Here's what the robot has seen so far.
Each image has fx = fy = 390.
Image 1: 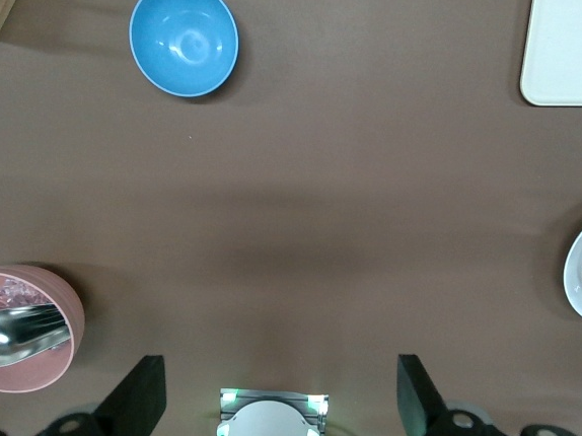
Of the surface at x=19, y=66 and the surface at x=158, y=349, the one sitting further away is the surface at x=158, y=349.
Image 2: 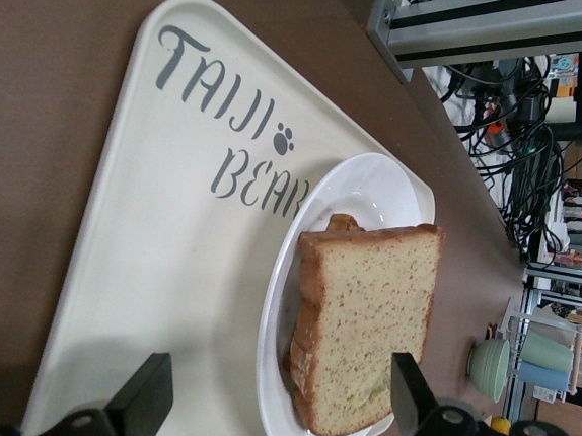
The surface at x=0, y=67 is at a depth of 13.5 centimetres.
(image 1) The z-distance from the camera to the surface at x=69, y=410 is 72.3 centimetres.
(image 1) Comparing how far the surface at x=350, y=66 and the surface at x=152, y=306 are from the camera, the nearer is the surface at x=350, y=66.
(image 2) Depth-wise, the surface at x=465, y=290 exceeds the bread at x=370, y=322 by 41.4 centimetres.
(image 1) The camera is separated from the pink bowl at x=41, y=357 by 63.9 centimetres.
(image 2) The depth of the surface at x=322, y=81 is 27.6 centimetres.
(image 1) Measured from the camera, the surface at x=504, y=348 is 66.1 centimetres away.
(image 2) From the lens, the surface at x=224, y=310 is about 22.6 centimetres away.
